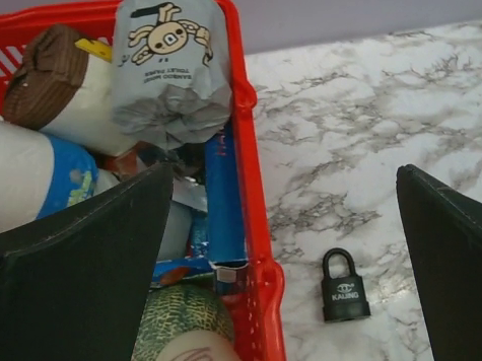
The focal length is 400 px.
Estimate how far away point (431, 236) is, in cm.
11.2
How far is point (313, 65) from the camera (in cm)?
70.3
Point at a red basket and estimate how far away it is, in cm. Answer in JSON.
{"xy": [1, 35], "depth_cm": 40.9}
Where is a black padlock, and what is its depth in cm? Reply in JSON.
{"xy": [344, 294], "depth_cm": 48.2}
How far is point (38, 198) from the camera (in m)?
0.333
